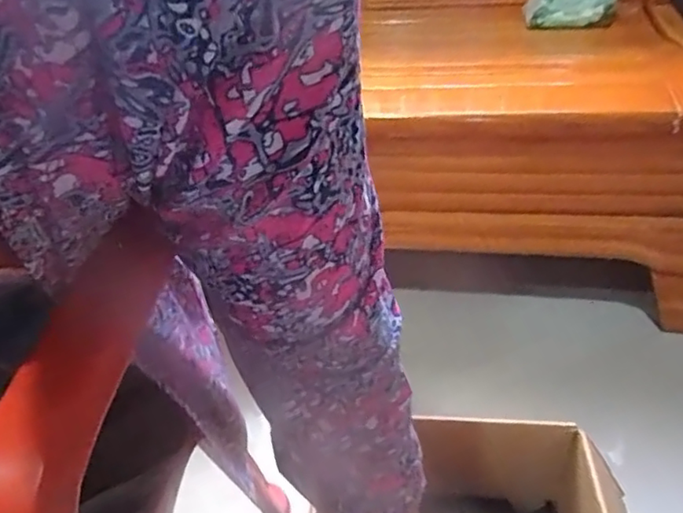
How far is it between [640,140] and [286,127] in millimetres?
733

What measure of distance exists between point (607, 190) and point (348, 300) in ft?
2.273

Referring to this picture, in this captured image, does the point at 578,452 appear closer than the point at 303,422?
No

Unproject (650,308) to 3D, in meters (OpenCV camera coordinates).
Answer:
(0.443, 0.076, 0.861)

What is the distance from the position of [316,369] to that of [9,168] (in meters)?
0.167

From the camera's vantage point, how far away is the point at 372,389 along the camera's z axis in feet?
1.023

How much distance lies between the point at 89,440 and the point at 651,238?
0.813 meters

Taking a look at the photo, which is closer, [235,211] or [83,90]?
[83,90]

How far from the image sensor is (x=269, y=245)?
0.744 feet

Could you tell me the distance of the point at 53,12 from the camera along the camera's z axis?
15.1 centimetres

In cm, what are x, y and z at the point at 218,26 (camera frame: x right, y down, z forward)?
(-3.3, -6.1, 15.7)

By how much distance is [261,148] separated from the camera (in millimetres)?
198

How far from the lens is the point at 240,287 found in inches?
9.53

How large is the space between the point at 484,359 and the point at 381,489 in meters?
1.221

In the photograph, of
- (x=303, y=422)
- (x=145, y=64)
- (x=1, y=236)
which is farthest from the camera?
(x=303, y=422)

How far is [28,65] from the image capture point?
6.17 inches

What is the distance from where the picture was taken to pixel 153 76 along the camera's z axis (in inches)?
6.66

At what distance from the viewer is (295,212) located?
22.1cm

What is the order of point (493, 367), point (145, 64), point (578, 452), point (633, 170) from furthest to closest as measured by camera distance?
1. point (493, 367)
2. point (633, 170)
3. point (578, 452)
4. point (145, 64)

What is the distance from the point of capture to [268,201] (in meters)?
0.207

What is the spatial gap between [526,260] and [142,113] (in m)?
0.844

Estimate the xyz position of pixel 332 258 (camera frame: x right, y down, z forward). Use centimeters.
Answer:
(-0.5, 0.1, 24.4)

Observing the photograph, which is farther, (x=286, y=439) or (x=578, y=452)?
(x=578, y=452)
